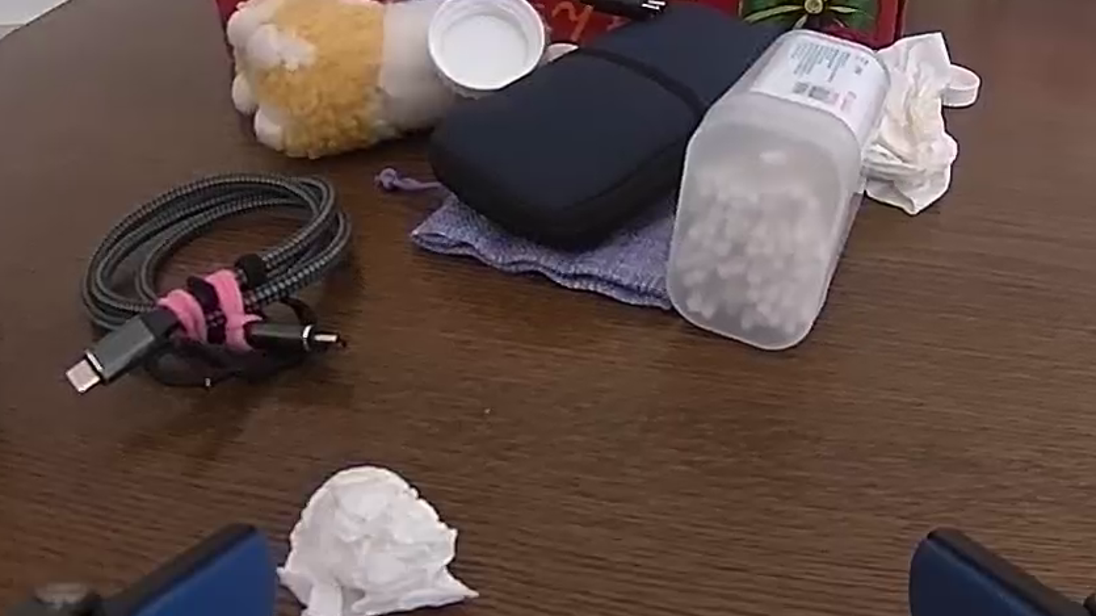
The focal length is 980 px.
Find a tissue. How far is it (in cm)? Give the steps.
Position in the image: (370, 545)
Edge pixels: (355, 468), (383, 614)
Span in the image = sqrt((383 - 355)^2 + (614 - 468)^2) = 149 px
Real span: about 3.2 cm
Depth = focal length * real span / span in the image = 980 * 3.2 / 149 = 21.0 cm
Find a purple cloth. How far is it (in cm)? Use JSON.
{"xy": [626, 265], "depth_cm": 29.1}
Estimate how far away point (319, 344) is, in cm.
26.0
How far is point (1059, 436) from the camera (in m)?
0.24
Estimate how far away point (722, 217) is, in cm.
25.3
